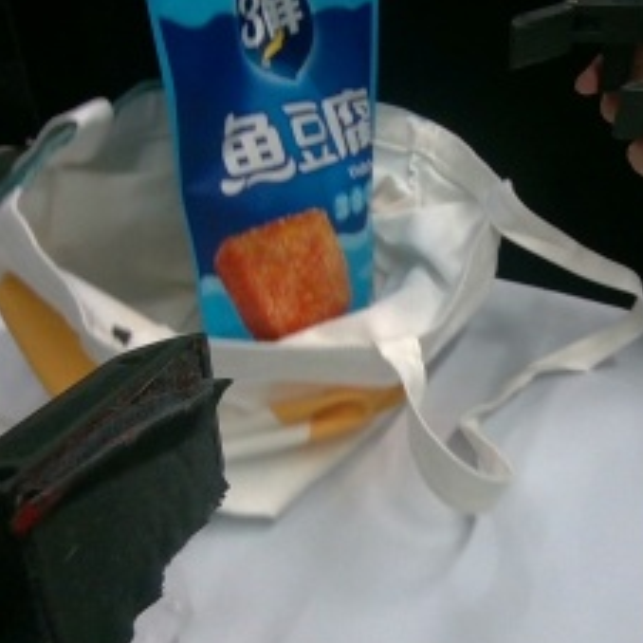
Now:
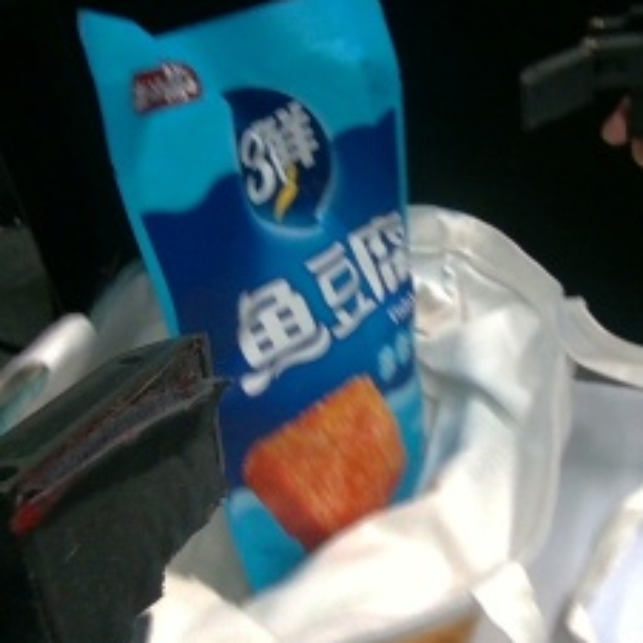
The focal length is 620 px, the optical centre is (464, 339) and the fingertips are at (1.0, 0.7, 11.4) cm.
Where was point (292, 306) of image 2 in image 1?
[267, 136]
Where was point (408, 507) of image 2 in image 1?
[343, 319]
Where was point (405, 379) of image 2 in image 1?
[357, 228]
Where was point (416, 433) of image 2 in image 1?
[364, 281]
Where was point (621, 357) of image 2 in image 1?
[539, 234]
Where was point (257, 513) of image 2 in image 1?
[221, 298]
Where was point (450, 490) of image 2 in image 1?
[380, 310]
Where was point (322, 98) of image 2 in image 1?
out of view
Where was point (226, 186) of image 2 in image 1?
[224, 23]
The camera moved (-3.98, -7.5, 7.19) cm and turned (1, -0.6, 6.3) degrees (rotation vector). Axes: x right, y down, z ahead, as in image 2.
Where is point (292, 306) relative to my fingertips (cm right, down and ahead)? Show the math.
Match in image 1: (267, 136)
Lens distortion: small
With the camera's turn undone = (267, 136) rotated by (-1, 0.6, -6.3) degrees = (255, 171)
Shift in y = 171 − 306 = -135 px
Pixels from centre = 171 − 339 = -168 px
Depth = (focal length × move down − pixels from centre × move ahead) ÷ shift = (620 × (-7.5) − (-168) × 7.19) ÷ (-135) = (-4650 − (-1207.92)) ÷ (-135) = -3442.08 ÷ (-135) = 25.5 cm
Right of the camera = (x − centre x) × depth ÷ focal length = (292 − 464) × 25.5 ÷ 620 = -7.1 cm
Down from the camera = (y − centre y) × depth ÷ focal length = (306 − 339) × 25.5 ÷ 620 = -1.4 cm
From the fingertips = (right, down, depth) − fingertips = (-7.1, -1.4, 25.5) − (1.0, 0.7, 11.4) = (-8.1, -2.1, 14.1) cm
Would closing now pinch that exact spot? no
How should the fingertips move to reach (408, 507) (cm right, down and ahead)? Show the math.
Match in image 1: (343, 319)
Lens distortion: small
With the camera's turn undone = (343, 319) rotated by (-1, 0.6, -6.3) degrees = (349, 343)
Shift in y = 343 − 507 = -164 px
Pixels from centre = 343 − 339 = 4 px
Depth = (focal length × move down − pixels from centre × move ahead) ÷ shift = (620 × (-7.5) − 4 × 7.19) ÷ (-164) = (-4650 − 28.76) ÷ (-164) = -4678.76 ÷ (-164) = 28.5 cm
Right of the camera = (x − centre x) × depth ÷ focal length = (408 − 464) × 28.5 ÷ 620 = -2.6 cm
Down from the camera = (y − centre y) × depth ÷ focal length = (507 − 339) × 28.5 ÷ 620 = 7.7 cm
From the fingertips = (right, down, depth) − fingertips = (-2.6, 7.7, 28.5) − (1.0, 0.7, 11.4) = (-3.6, 7.0, 17.1) cm
Would closing now pinch that exact spot? no
